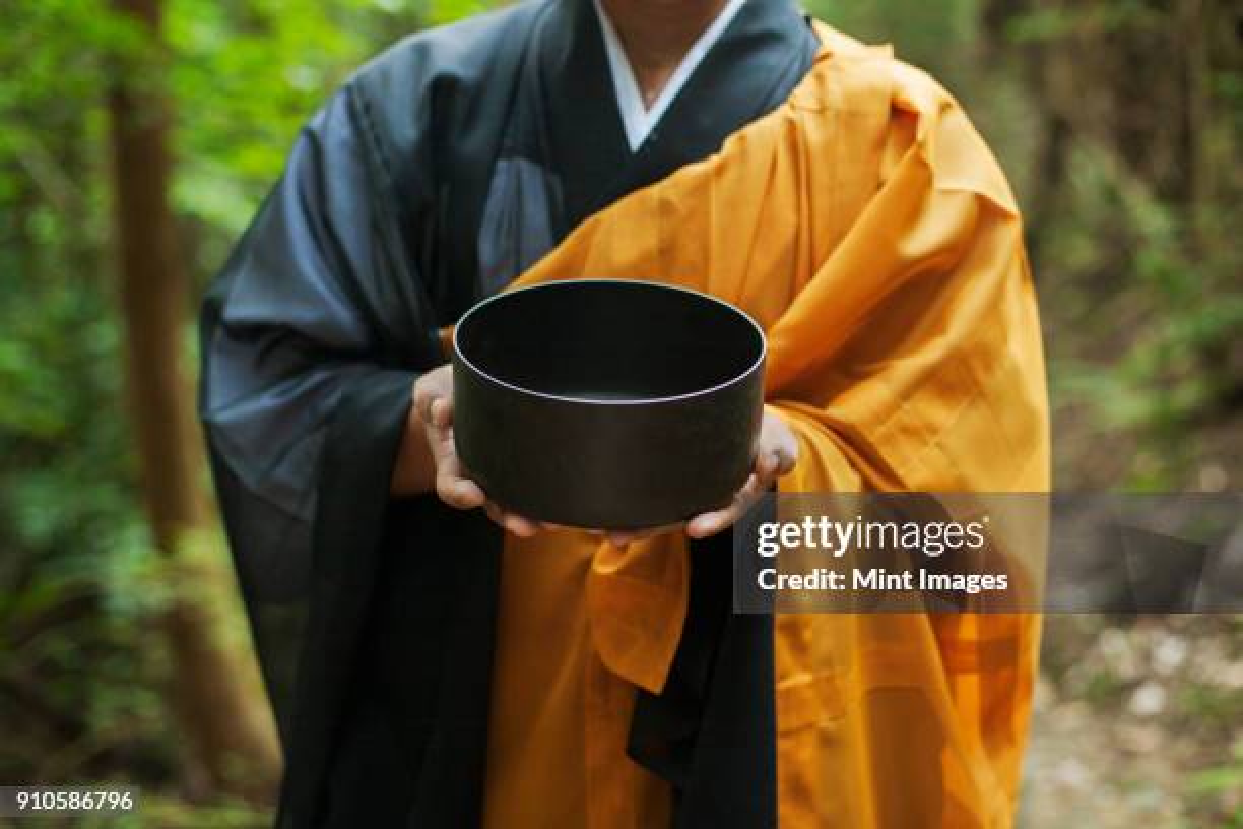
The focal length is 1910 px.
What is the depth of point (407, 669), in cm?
163.7
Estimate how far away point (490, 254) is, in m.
1.600
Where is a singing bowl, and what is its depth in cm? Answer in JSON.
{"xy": [608, 401], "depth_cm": 130.0}
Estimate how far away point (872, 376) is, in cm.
153.6
